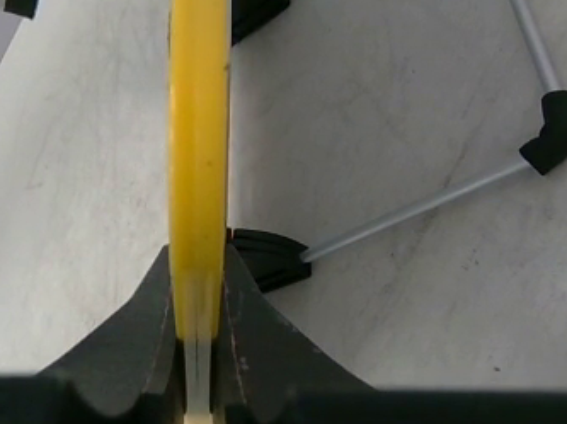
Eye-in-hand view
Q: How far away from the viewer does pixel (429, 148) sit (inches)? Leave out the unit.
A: 9.8
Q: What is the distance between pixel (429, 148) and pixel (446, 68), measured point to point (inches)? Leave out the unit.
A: 1.3
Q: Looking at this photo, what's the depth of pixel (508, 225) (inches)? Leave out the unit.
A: 8.5
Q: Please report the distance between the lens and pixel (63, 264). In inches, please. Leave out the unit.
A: 16.5
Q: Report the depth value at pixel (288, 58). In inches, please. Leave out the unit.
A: 12.8
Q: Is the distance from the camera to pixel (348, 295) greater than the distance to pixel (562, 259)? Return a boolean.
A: true
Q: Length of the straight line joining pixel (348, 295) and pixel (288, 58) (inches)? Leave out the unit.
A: 5.1
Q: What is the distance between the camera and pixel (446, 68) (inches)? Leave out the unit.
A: 10.0
